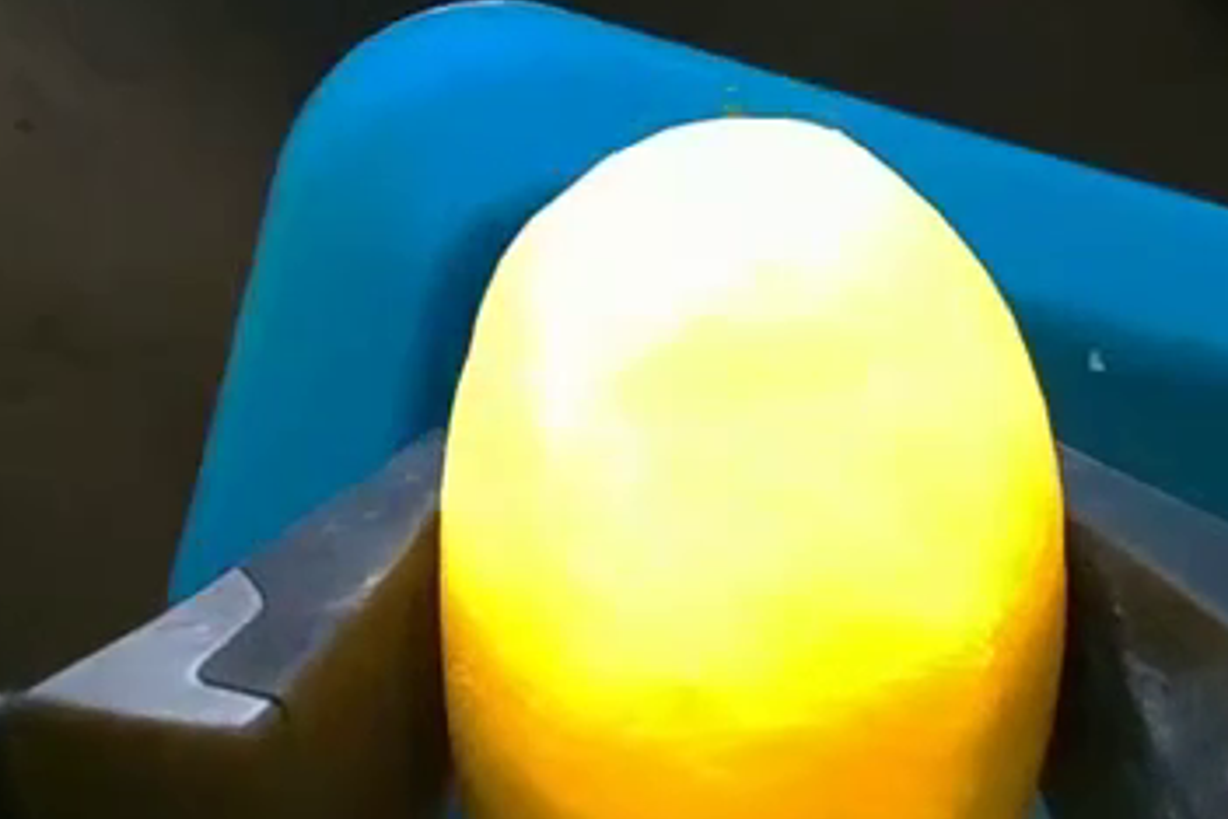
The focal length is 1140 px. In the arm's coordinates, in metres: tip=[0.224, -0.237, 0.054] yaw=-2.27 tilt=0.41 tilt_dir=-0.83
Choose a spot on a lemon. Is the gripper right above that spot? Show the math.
Lemon: pixel (746, 516)
Where the gripper would land: (747, 469)
Offset right in the picture ≈ -0.004 m
Offset up in the picture ≈ 0.000 m
Picture right, in the arm's axes = (cos(yaw), sin(yaw)) = (cos(-2.27), sin(-2.27)) = (-0.644, -0.765)
Picture up, in the arm's axes = (-sin(yaw), cos(yaw)) = (0.765, -0.644)
Move = offset right × picture right + offset up × picture up = -0.004 × (-0.644, -0.765) + 0.000 × (0.765, -0.644) = (0.003, 0.003) m
Goal = tip + move = (0.224, -0.237) + (0.003, 0.003) = (0.227, -0.234) m
Distance to move = √(0.003² + 0.003²) = 0.004 m
Lined up (within 0.02 m)? 0.004 < 0.02, so yes
